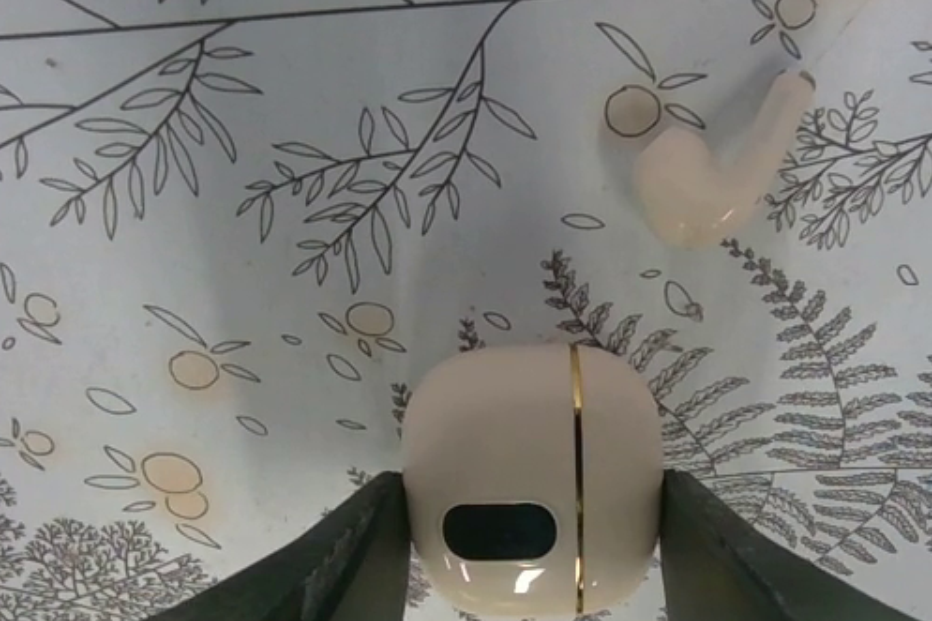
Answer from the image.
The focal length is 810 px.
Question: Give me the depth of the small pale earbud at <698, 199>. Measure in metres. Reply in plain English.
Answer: The range from the camera to the small pale earbud at <698, 199> is 0.121 metres.

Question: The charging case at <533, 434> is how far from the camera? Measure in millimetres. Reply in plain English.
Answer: The distance from the camera to the charging case at <533, 434> is 130 millimetres.

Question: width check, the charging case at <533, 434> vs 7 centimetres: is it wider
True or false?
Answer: False.

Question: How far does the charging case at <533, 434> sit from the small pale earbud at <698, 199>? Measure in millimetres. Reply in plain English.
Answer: The small pale earbud at <698, 199> and the charging case at <533, 434> sit about 44 millimetres from each other.

